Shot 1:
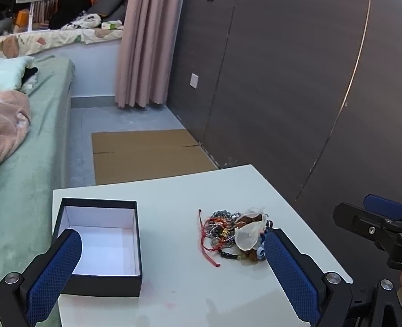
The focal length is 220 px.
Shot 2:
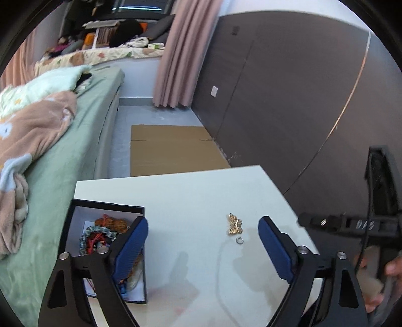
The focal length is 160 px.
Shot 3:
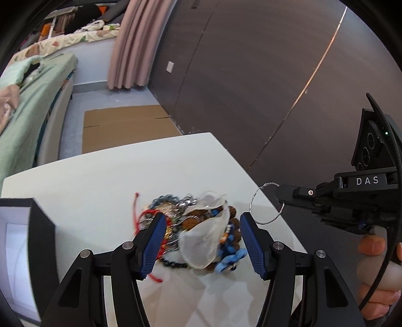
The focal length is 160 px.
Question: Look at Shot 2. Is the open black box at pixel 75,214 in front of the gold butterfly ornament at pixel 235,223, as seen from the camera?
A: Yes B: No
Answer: A

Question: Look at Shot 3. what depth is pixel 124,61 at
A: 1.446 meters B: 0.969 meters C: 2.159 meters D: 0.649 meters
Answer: B

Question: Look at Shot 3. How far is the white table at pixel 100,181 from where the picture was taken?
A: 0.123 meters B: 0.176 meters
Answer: B

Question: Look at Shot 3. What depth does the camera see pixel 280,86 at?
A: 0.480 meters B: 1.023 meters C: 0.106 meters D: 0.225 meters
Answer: A

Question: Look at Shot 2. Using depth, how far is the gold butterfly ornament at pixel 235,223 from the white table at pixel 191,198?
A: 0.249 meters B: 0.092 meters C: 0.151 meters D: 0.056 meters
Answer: B

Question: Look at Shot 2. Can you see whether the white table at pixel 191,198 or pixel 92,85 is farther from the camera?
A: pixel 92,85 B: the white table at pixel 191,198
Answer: A

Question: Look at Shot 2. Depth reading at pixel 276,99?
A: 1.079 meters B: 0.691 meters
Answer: B

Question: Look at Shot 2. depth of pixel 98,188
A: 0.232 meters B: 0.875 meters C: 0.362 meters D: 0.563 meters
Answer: A

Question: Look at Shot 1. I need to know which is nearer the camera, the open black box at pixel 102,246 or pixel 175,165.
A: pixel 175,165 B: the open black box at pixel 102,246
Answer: B

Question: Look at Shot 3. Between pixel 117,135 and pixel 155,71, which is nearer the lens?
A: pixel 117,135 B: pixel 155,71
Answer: A

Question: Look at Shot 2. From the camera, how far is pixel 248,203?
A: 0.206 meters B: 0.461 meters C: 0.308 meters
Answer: C

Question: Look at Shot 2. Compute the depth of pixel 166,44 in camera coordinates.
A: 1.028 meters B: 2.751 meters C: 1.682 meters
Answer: A

